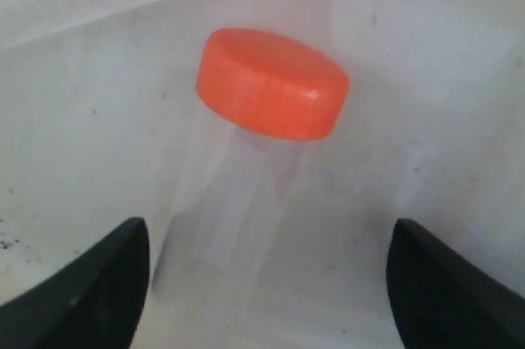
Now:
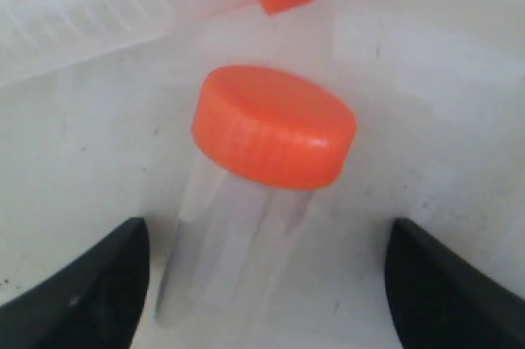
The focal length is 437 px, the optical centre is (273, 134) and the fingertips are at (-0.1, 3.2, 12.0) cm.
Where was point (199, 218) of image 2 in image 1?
[199, 173]
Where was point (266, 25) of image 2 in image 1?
out of view
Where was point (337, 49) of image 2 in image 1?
[334, 17]
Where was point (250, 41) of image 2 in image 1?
[255, 6]
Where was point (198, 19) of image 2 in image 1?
out of view
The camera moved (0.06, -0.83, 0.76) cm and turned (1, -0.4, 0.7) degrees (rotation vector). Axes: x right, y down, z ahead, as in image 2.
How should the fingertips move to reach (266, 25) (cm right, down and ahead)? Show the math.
In image 1: out of view, so can't triangulate
Estimated depth ≈ 10.7 cm
Right of the camera = (x - centre x) * depth / focal length = (266 - 273) * 10.7 / 437 = -0.2 cm
Down from the camera = (y - centre y) * depth / focal length = (25 - 134) * 10.7 / 437 = -2.7 cm
Offset = (right, down, depth) - fingertips = (-0.2, -2.7, 10.7) - (-0.1, 3.2, 12.0) = (-0.1, -5.9, -1.3) cm
Between the fingers? no
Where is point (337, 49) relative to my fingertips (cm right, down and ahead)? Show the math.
In image 1: (334, 17)
Lens distortion: small
With the camera's turn undone = (334, 17) rotated by (-1, 0.4, -0.7) degrees = (335, 24)
Parallax in y = 24 - 49 = -25 px
Pixels from centre = 24 - 134 = -110 px
Depth = (focal length * move down - pixels from centre * move ahead) / parallax = (437 * (-0.83) - (-110) * 0.76) / (-25) = (-362.71 - (-83.6)) / (-25) = -279.11 / (-25) = 11.2 cm
Right of the camera = (x - centre x) * depth / focal length = (337 - 273) * 11.2 / 437 = 1.6 cm
Down from the camera = (y - centre y) * depth / focal length = (49 - 134) * 11.2 / 437 = -2.2 cm
Offset = (right, down, depth) - fingertips = (1.6, -2.2, 11.2) - (-0.1, 3.2, 12.0) = (1.7, -5.4, -0.8) cm
Between the fingers? no
